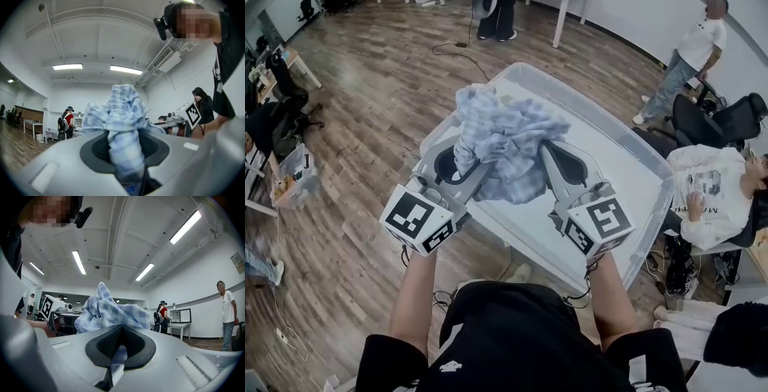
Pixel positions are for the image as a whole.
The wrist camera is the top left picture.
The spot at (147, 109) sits 326.8cm from the camera.
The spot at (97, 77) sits 259.6cm from the camera.
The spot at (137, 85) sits 325.9cm from the camera.
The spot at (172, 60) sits 147.9cm from the camera.
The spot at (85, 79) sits 241.3cm from the camera.
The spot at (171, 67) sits 178.7cm from the camera.
